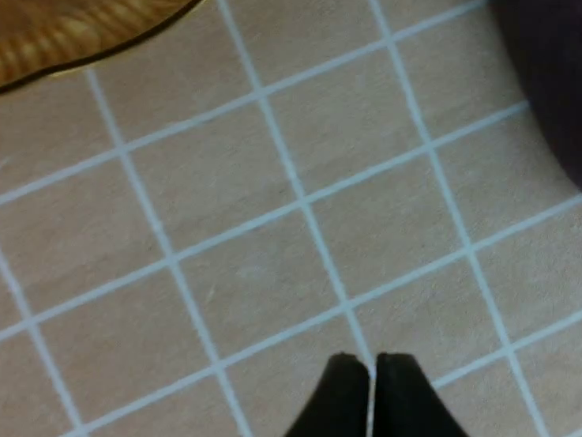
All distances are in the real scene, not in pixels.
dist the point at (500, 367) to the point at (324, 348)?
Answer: Approximately 6.3cm.
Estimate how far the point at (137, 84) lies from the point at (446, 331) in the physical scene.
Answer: Approximately 13.2cm.
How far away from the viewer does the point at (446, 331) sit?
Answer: Approximately 24.4cm.
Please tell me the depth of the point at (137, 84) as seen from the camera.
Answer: Approximately 23.5cm.
